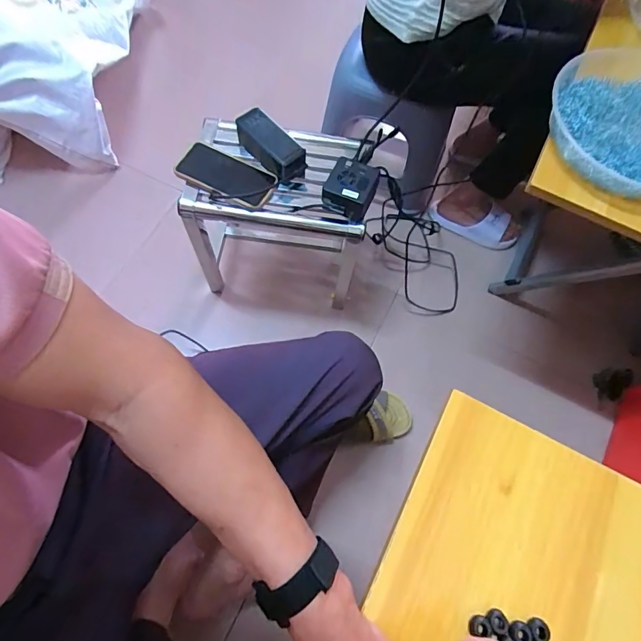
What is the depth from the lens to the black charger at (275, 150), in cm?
73.4
